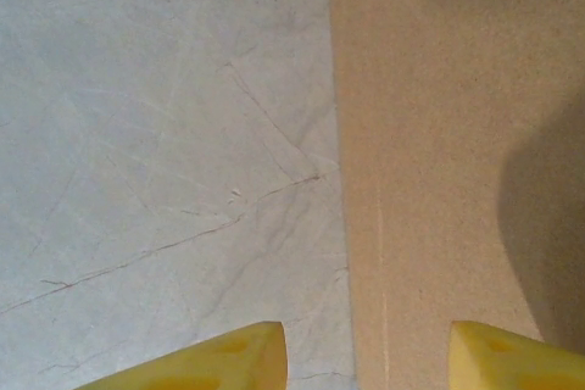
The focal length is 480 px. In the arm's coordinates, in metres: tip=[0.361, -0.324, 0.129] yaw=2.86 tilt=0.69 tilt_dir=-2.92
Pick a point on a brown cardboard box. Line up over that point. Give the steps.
Brown cardboard box: at (545, 33)
Spot straight below the gripper: (200, 229)
Error right in the picture ~ 0.024 m
Error up in the picture ~ 0.058 m
Picture right, in the arm's axes = (cos(yaw), sin(yaw)) = (cos(2.86), sin(2.86)) = (-0.961, 0.278)
Picture up, in the arm's axes = (-sin(yaw), cos(yaw)) = (-0.278, -0.961)
Move = error right * picture right + error up * picture up = 0.024 * (-0.961, 0.278) + 0.058 * (-0.278, -0.961) = (-0.039, -0.049) m
New position = tip + move = (0.361, -0.324) + (-0.039, -0.049) = (0.322, -0.373) m
Length of the move = sqrt((-0.039)**2 + (-0.049)**2) = 0.063 m
Lined up before the move (within 0.02 m)? 0.063 >= 0.02, so no
